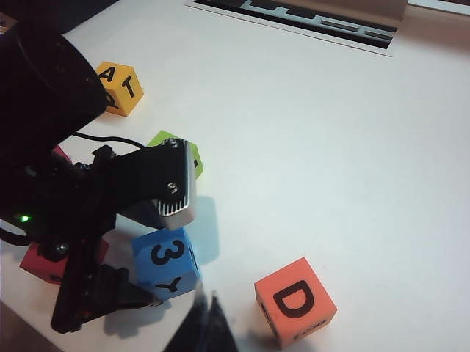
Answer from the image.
Does the yellow block at column 120, row 81 lie to the right of the gripper in the frame?
[A] Yes
[B] No
Answer: B
Up or down: where is the blue block at column 167, row 270 in the image relative to the yellow block at column 120, row 81?
[A] down
[B] up
Answer: A
When the yellow block at column 120, row 81 is the comparison point, does the blue block at column 167, row 270 sit farther from the camera or closer to it?
[A] farther
[B] closer
Answer: B
Which horizontal direction in the frame should the gripper slide to get away from the blue block at column 167, row 270?
[A] left
[B] right
Answer: B
